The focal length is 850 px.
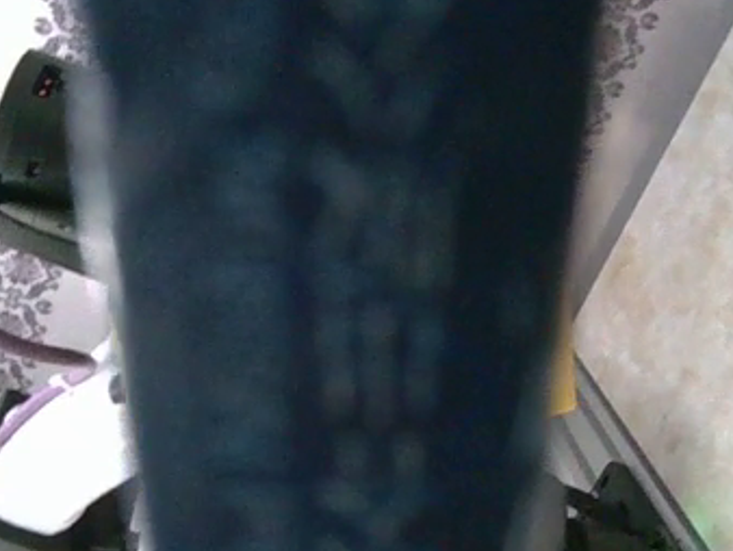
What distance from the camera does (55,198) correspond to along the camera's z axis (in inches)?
10.99

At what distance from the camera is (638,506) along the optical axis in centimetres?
56.5

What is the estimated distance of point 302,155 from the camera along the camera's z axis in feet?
0.168

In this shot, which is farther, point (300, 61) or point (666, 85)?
point (666, 85)

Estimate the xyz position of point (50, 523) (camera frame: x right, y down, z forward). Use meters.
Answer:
(-0.170, 0.133, 0.444)

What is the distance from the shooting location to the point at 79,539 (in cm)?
45.6

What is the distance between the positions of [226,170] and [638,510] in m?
0.570

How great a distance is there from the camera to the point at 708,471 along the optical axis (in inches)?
20.66

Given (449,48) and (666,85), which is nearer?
(449,48)

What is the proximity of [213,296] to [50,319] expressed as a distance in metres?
0.748

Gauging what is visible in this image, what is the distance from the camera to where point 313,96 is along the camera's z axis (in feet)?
0.165

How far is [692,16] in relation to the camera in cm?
71.6

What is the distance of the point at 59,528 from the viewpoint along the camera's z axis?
0.447 metres

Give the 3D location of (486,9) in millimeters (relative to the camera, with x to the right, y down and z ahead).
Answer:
(7, -15, 49)

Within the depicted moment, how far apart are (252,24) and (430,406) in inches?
1.03

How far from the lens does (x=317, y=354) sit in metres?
0.054

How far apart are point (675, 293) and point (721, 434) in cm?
13.2

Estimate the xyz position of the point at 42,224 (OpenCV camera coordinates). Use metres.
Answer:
(-0.113, -0.018, 0.292)

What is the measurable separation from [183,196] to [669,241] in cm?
65.0

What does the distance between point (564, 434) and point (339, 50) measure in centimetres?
69.8
